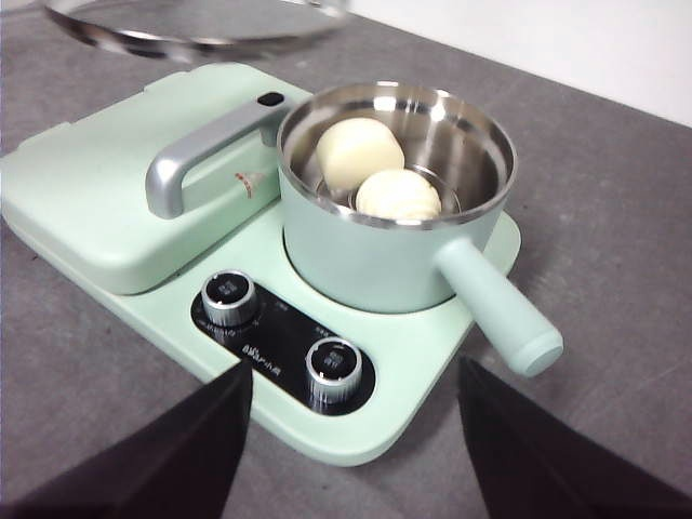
**Which of the two, the ribbed dome or the smooth cream block, is closer to the fingers of the gripper?
1) the ribbed dome
2) the smooth cream block**
1) the ribbed dome

